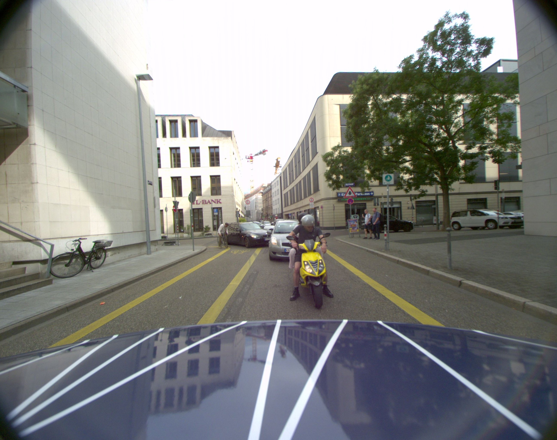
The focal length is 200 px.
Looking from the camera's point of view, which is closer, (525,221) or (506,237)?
(525,221)

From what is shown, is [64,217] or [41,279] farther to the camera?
[64,217]

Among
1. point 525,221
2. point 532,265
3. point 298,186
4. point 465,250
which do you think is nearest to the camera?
point 532,265

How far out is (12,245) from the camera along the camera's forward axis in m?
5.07

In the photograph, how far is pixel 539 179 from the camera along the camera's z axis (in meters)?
8.28

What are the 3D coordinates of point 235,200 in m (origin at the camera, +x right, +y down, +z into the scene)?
(-5.90, -2.86, 26.40)

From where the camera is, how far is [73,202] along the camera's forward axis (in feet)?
20.2

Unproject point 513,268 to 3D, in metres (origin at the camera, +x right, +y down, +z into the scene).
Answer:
(5.96, 1.17, 4.97)

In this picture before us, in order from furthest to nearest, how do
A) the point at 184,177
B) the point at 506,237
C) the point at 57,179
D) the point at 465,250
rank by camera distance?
1. the point at 184,177
2. the point at 506,237
3. the point at 465,250
4. the point at 57,179

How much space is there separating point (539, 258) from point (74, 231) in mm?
13852

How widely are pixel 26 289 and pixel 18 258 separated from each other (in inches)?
43.1

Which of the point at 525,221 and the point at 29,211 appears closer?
the point at 29,211

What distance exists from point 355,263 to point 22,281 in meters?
9.37

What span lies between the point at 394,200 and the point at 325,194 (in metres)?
9.56

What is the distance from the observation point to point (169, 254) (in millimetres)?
10248

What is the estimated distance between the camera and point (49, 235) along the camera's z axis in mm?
5401

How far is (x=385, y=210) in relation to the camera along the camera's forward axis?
27.6 metres

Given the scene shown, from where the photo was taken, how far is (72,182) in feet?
20.0

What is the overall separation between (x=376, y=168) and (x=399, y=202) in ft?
48.1

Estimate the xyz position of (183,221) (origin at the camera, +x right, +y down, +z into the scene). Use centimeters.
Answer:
(-1344, -13, 2736)

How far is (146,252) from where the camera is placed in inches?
369

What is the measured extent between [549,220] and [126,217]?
57.9ft

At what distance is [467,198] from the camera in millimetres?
27218
